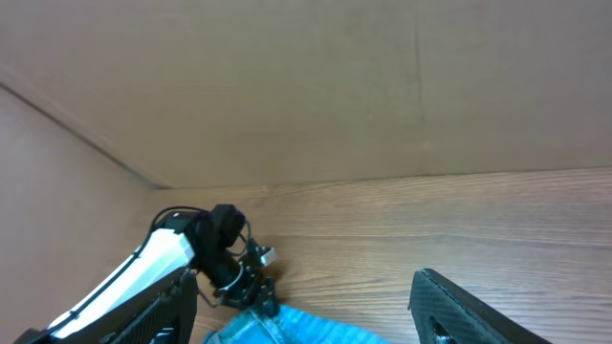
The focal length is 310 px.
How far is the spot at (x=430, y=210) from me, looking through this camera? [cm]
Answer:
67.2 centimeters
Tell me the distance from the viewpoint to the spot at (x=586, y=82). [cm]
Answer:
47.0 centimeters
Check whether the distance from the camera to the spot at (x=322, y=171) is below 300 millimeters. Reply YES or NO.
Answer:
NO
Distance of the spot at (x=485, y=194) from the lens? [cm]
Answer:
65.0 centimeters
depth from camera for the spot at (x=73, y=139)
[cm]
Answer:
89.0 centimeters
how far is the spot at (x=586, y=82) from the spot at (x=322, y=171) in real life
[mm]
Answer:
521 millimeters
